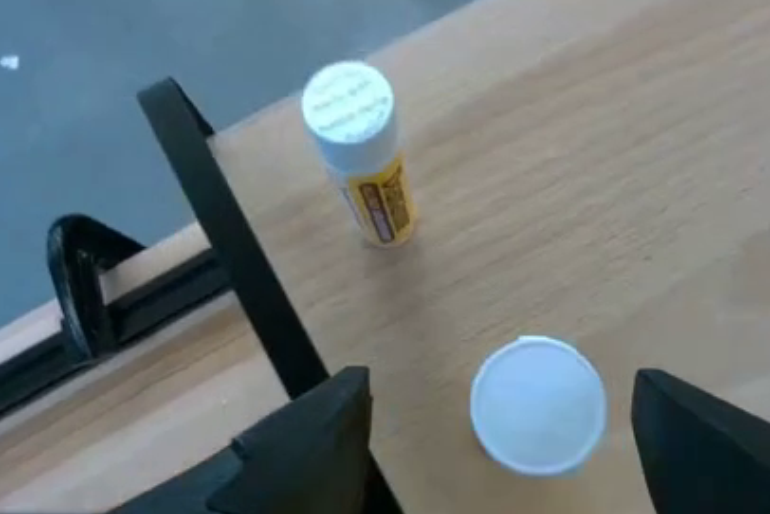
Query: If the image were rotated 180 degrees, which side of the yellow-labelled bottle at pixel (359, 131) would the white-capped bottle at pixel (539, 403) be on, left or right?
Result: left
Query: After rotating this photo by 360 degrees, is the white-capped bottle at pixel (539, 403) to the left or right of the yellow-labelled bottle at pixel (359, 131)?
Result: right
